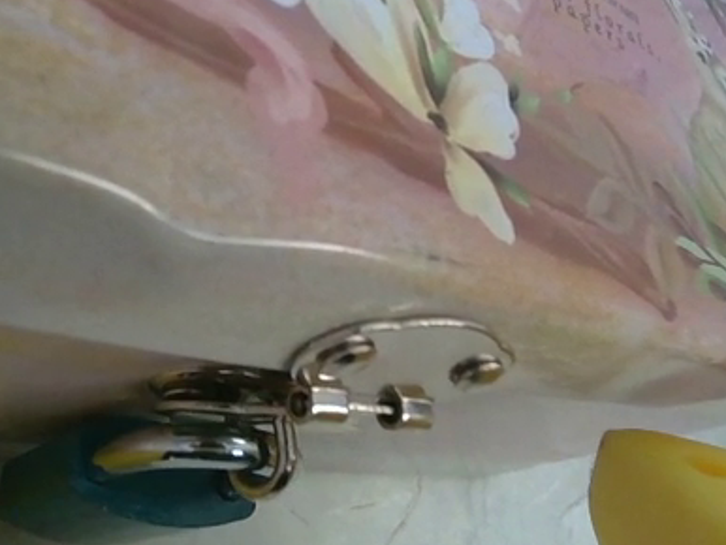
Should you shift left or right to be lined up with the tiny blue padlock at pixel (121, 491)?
Going by the photo, left.
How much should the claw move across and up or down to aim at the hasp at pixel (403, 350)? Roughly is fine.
Adjust 10 mm to the right and 32 mm up.
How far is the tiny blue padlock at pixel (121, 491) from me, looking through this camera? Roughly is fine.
I'd say 84 mm.
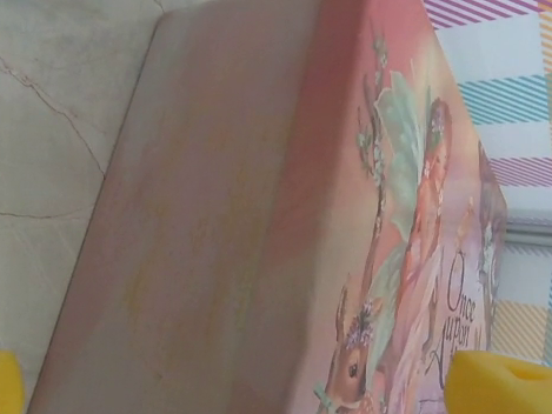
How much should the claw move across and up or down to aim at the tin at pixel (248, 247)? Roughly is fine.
Adjust 4 mm to the right and 13 mm up.
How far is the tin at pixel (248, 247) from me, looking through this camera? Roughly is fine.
I'd say 112 mm.
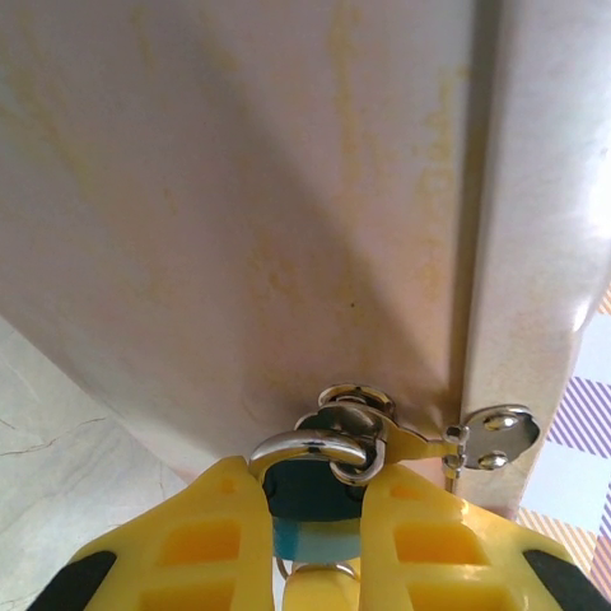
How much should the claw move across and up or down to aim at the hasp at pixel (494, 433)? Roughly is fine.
Adjust 26 mm to the right and 22 mm up.
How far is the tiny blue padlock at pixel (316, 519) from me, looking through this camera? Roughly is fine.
I'd say 87 mm.
